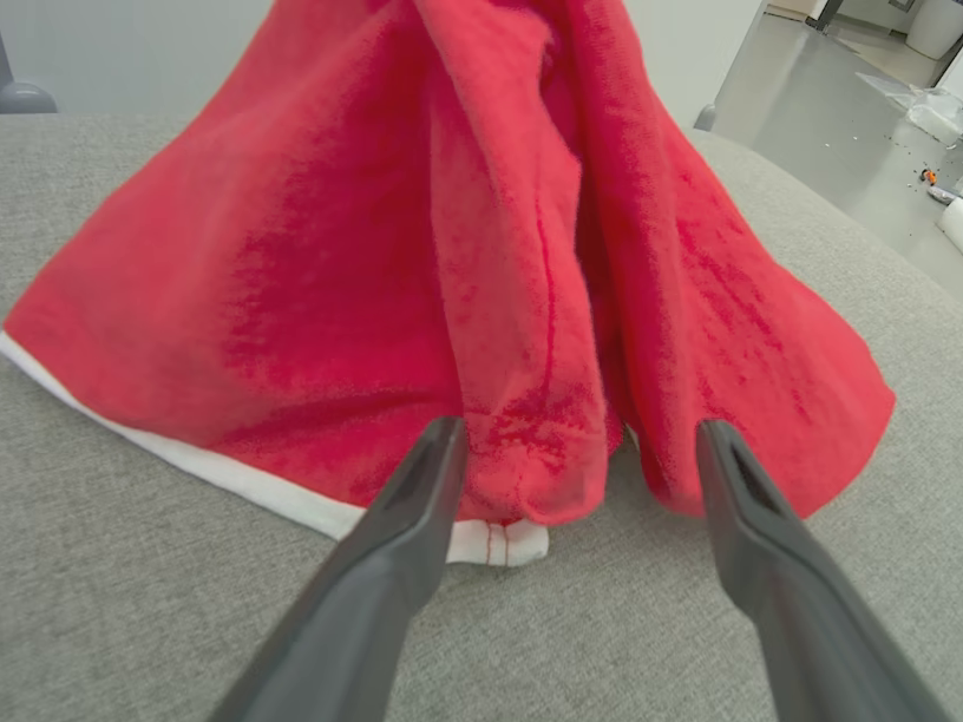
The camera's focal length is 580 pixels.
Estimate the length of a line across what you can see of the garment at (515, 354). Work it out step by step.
Real size ≈ 16.2 cm
Endpoints: (217, 94), (694, 511)
Apparent size = √((694 − 217)² + (511 − 94)²) = 634 px
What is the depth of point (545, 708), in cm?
14.5
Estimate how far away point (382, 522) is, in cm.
8.0
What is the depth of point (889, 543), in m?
0.230
